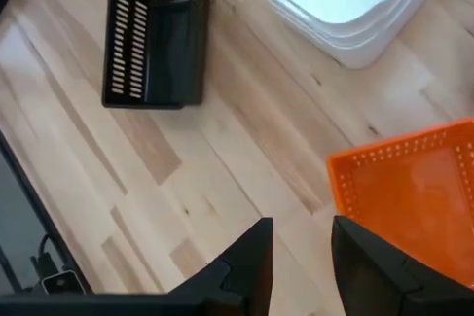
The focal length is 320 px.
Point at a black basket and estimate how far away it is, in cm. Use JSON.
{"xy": [156, 40], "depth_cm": 40.1}
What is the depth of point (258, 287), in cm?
7.0
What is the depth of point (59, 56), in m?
0.47
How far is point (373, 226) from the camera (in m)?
0.31
